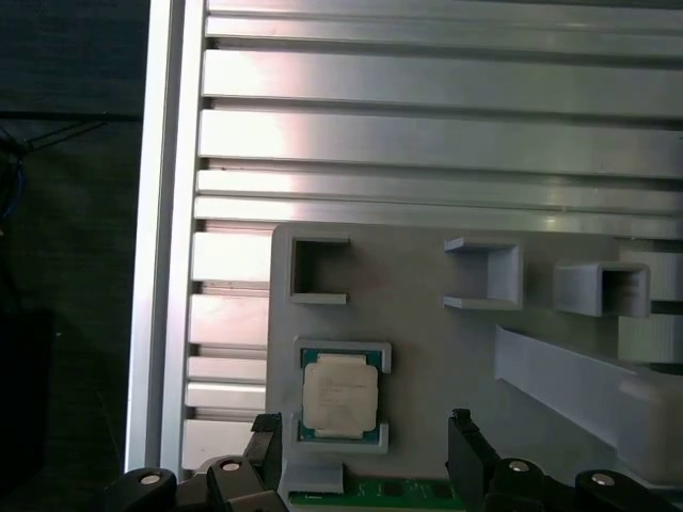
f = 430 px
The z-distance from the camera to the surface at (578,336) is 10.3 in.
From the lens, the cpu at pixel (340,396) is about 9.7 in away.
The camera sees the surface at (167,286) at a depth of 10.8 in.
